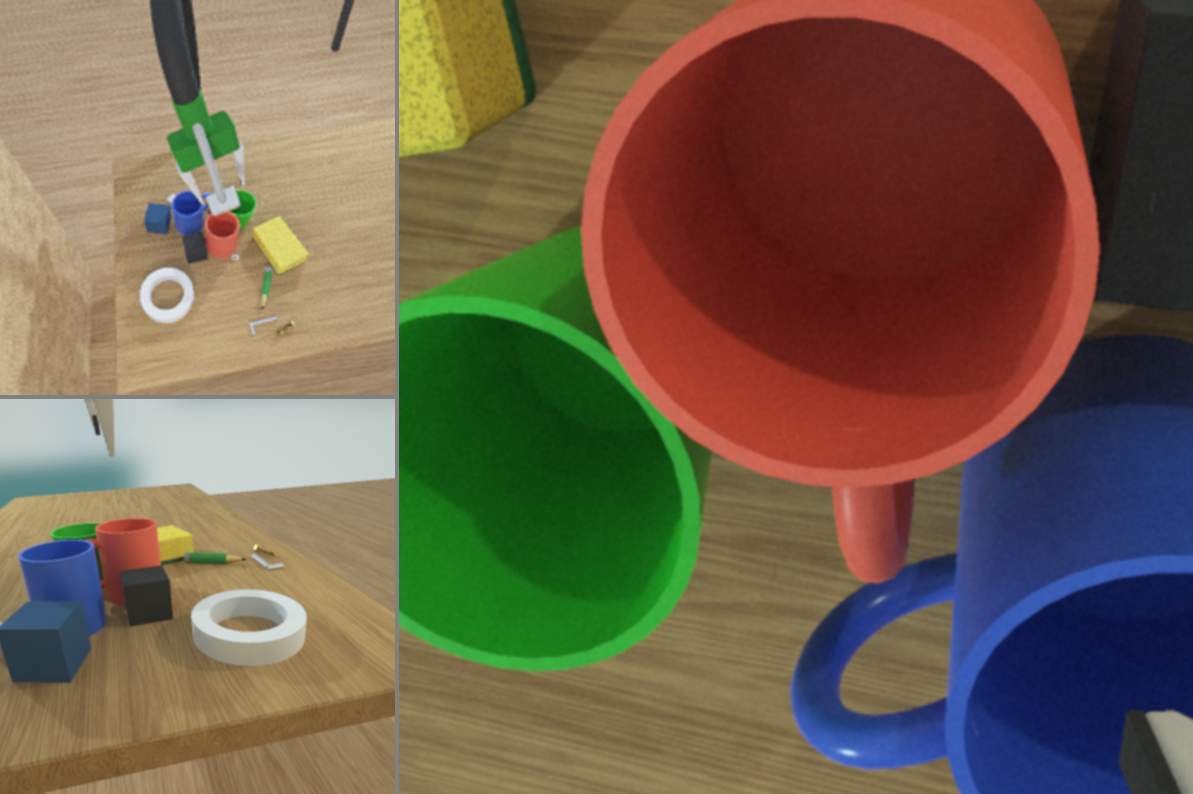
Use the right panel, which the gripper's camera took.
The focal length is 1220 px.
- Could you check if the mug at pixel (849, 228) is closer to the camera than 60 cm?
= yes
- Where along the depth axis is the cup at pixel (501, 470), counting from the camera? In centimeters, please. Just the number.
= 26.6
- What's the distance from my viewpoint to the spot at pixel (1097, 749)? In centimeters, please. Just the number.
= 24.8
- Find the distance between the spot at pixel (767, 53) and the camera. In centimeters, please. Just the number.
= 24.5
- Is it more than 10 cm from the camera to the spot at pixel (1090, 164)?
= yes
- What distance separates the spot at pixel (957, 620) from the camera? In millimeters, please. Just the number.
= 219
